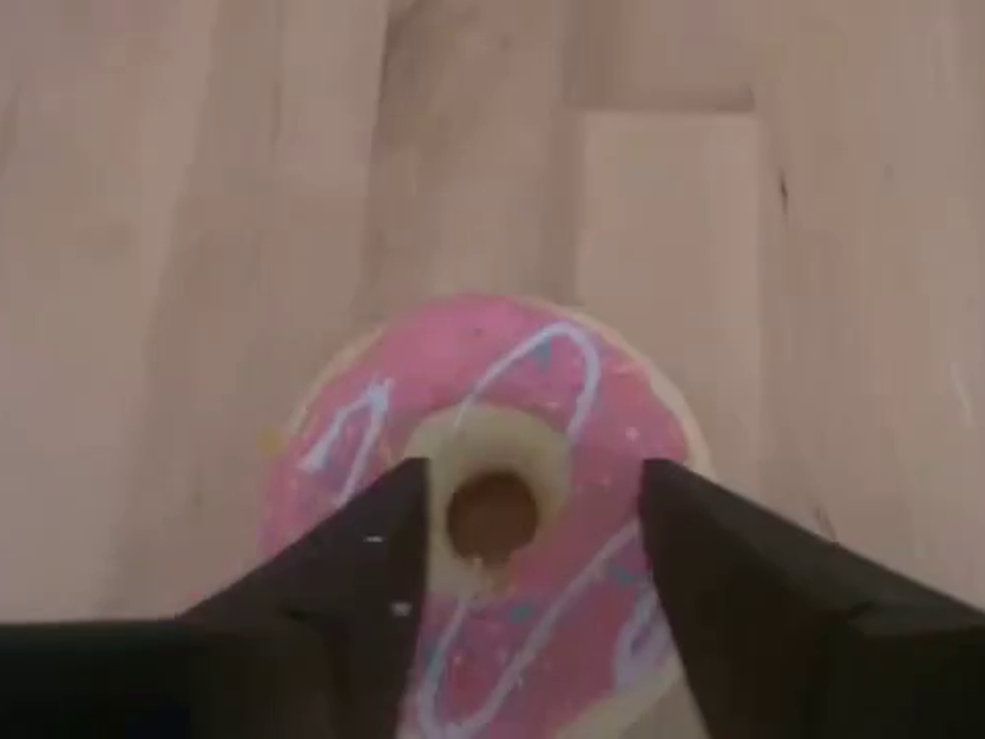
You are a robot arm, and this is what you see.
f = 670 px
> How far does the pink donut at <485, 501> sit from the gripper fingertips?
Right now, the pink donut at <485, 501> is 14 mm from the gripper tips.
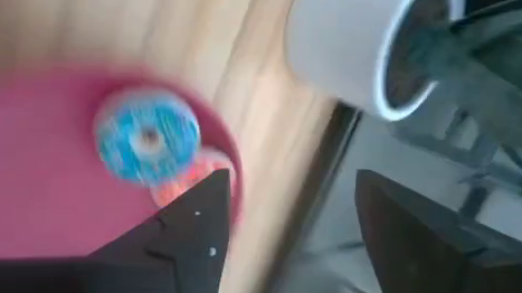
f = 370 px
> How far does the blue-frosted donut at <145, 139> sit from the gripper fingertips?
Right now, the blue-frosted donut at <145, 139> is 90 mm from the gripper tips.
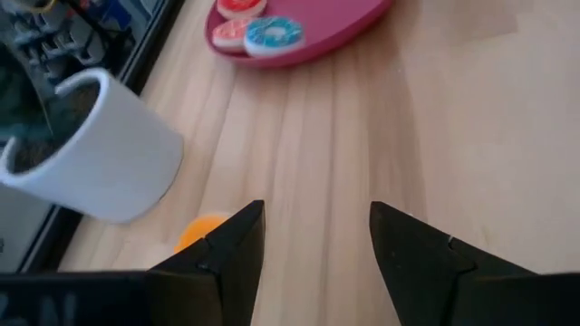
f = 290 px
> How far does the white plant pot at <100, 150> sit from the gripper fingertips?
Right now, the white plant pot at <100, 150> is 153 mm from the gripper tips.
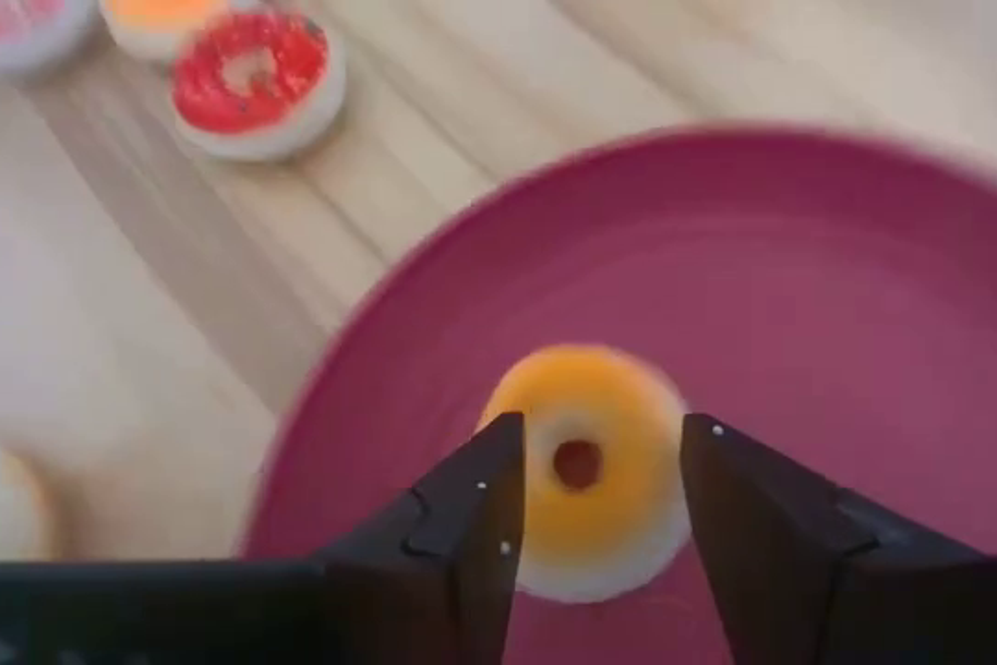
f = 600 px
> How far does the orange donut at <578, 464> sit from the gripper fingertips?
Right now, the orange donut at <578, 464> is 19 mm from the gripper tips.
